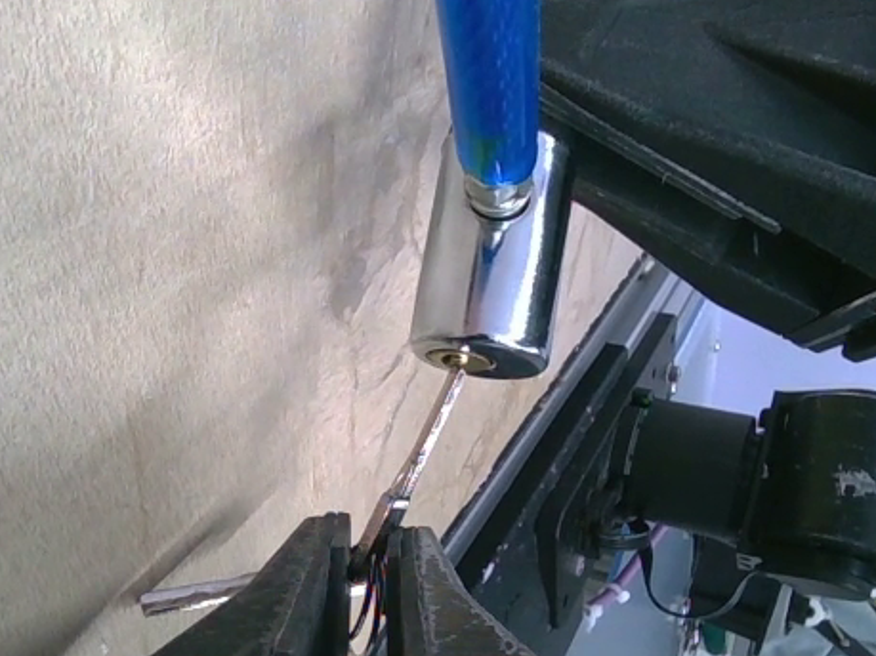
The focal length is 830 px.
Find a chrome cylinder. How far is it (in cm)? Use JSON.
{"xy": [493, 256], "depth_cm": 13.6}
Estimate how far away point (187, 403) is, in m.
0.15
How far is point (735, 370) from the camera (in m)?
0.69
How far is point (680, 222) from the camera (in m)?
0.16
